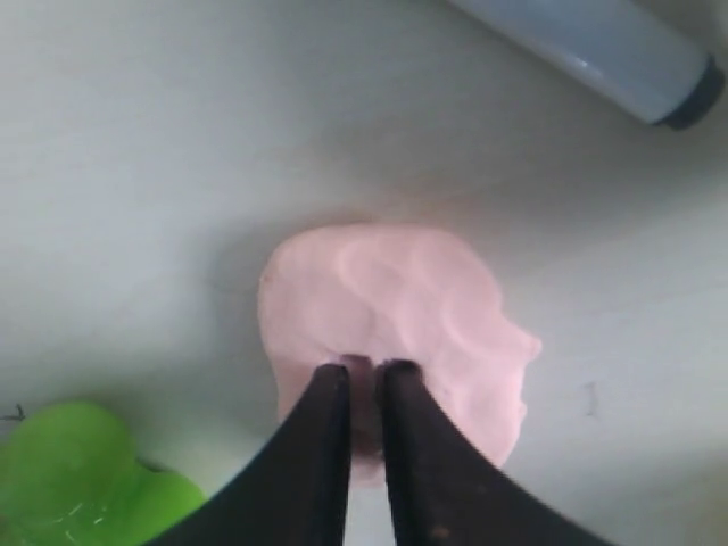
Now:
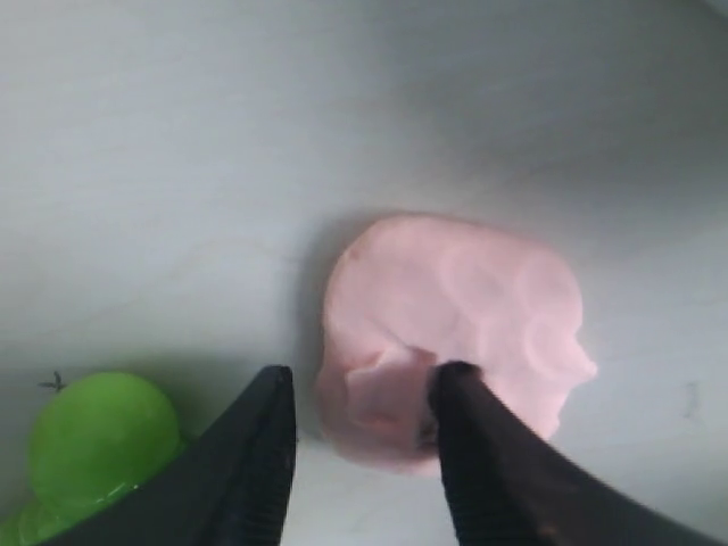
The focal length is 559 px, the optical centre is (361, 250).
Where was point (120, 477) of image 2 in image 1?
[78, 498]
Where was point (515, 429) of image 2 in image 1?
on the gripper
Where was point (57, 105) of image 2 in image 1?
[13, 162]
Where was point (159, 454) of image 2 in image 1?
[116, 476]
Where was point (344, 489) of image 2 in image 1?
hidden
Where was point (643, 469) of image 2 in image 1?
[557, 465]
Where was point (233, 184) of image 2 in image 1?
[175, 226]
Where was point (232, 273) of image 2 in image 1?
[178, 306]
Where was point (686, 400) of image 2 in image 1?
[587, 400]
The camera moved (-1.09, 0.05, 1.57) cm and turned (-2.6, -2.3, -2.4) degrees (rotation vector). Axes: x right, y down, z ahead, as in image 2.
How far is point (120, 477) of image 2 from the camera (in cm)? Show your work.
In image 1: (78, 498)
Lens distortion: small
Corrected for the turn = (78, 498) rotated by (2.6, 2.3, 2.4) degrees = (101, 453)
Shift in y = 453 - 477 = -24 px
Pixels from centre = 453 - 250 = 203 px
Depth = (focal length * move down - pixels from centre * move ahead) / shift = (559 * 0.05 - 203 * 1.57) / (-24) = (27.95 - 318.71) / (-24) = -290.76 / (-24) = 12.1 cm
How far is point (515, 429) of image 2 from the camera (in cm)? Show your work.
In image 1: it moves with the camera, so can't triangulate
Depth by eye ~ 8.9 cm
